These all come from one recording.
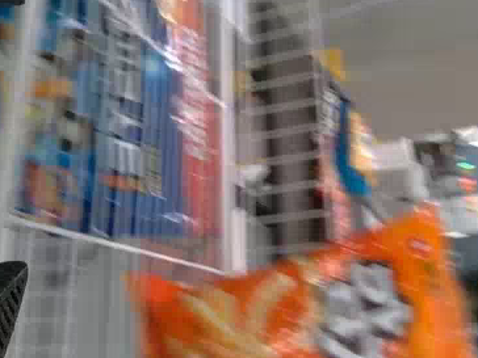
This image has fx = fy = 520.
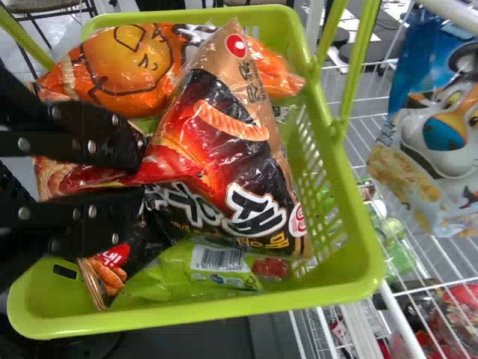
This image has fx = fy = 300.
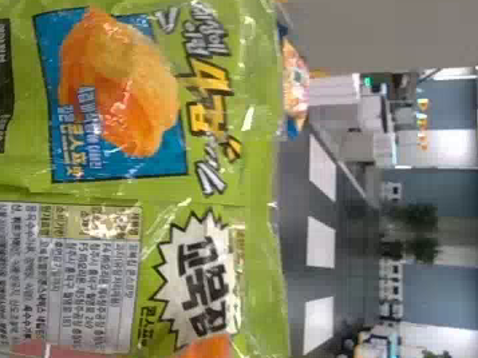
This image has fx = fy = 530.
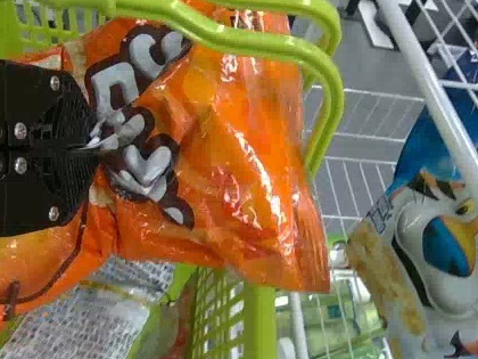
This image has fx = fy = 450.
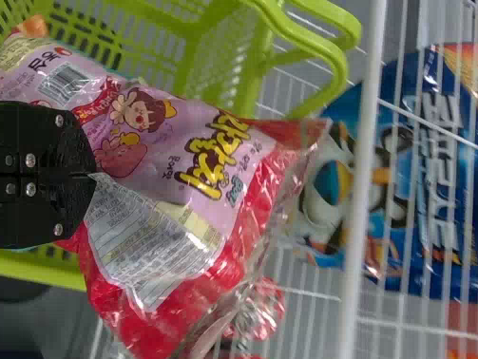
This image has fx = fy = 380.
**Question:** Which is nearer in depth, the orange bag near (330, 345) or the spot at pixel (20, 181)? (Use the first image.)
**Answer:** the orange bag near (330, 345)

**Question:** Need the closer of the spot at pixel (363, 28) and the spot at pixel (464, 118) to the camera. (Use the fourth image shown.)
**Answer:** the spot at pixel (464, 118)

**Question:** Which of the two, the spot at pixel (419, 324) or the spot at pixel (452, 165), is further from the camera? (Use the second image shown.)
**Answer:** the spot at pixel (419, 324)

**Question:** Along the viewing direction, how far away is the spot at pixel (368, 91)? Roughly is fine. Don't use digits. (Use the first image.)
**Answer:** one hundred ninety-eight centimetres

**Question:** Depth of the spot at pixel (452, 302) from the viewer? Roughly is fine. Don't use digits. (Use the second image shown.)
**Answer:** thirty-nine centimetres

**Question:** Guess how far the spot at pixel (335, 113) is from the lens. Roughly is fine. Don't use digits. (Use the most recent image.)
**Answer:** forty-nine centimetres

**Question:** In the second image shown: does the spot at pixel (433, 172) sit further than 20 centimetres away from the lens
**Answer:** yes

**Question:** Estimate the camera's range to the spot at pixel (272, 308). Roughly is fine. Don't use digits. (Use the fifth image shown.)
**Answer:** sixty centimetres

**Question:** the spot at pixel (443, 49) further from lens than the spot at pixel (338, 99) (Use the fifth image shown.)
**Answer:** no

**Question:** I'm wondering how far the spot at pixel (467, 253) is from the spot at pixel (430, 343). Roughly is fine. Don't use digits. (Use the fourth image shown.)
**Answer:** nine centimetres

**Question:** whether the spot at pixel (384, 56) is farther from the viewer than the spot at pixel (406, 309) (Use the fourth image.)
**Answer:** yes

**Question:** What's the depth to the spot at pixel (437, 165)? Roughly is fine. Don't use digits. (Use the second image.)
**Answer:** thirty-six centimetres

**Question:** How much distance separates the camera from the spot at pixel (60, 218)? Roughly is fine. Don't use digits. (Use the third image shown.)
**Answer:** seventeen centimetres

